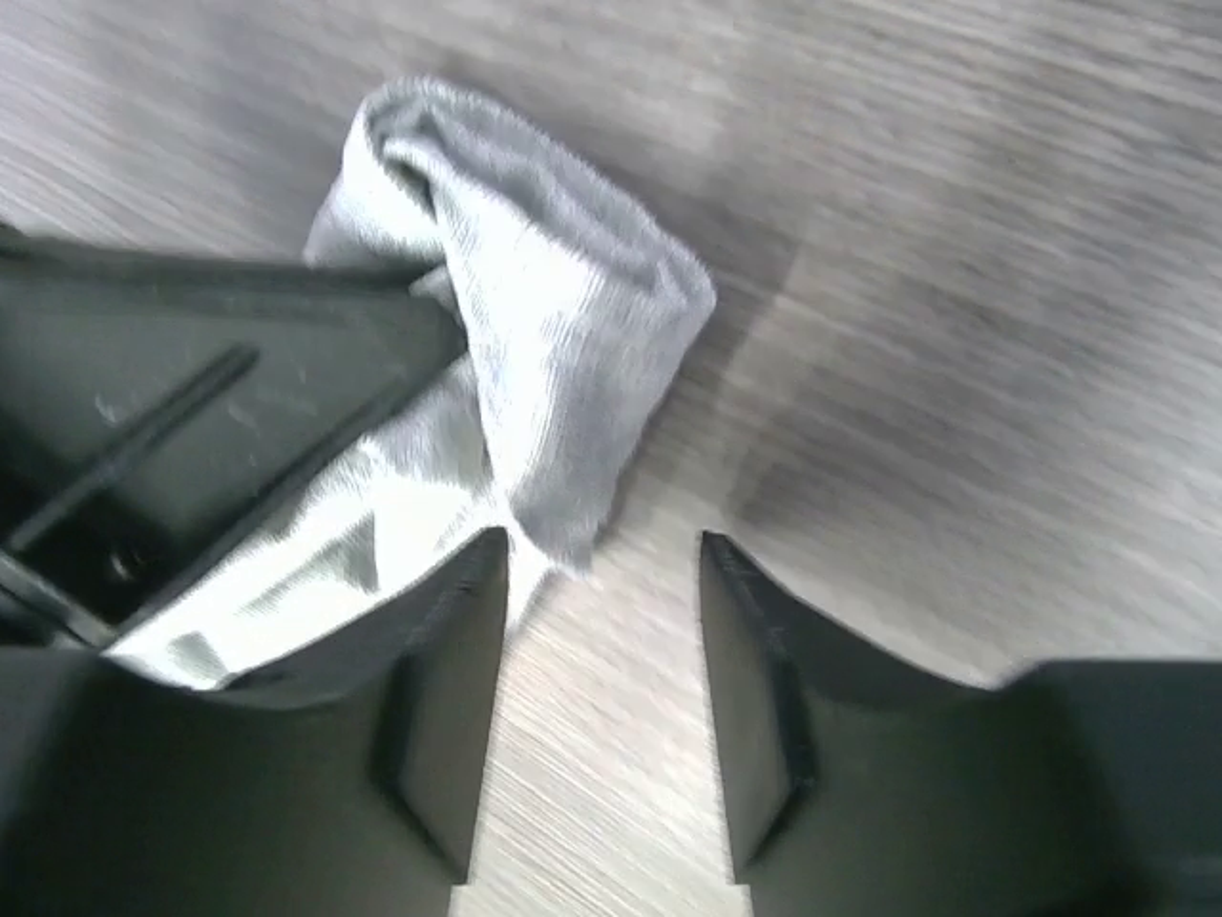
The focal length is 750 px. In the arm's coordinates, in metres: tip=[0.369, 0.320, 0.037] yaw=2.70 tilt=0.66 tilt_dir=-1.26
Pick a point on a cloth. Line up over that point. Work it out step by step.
Cloth: pixel (583, 304)
Where the gripper would land: (641, 509)
Gap right in the image ≈ 0.003 m
Gap up in the image ≈ 0.050 m
Image right, in the arm's axes = (cos(yaw), sin(yaw)) = (cos(2.70), sin(2.70)) = (-0.904, 0.427)
Image up, in the arm's axes = (-sin(yaw), cos(yaw)) = (-0.427, -0.904)
Move = gap right × image right + gap up × image up = 0.003 × (-0.904, 0.427) + 0.050 × (-0.427, -0.904) = (-0.024, -0.044) m
New position = tip + move = (0.369, 0.320) + (-0.024, -0.044) = (0.345, 0.276) m
Length of the move = √((-0.024)² + (-0.044)²) = 0.050 m
Lined up already (within 0.02 m)? 0.050 ≥ 0.02, so no
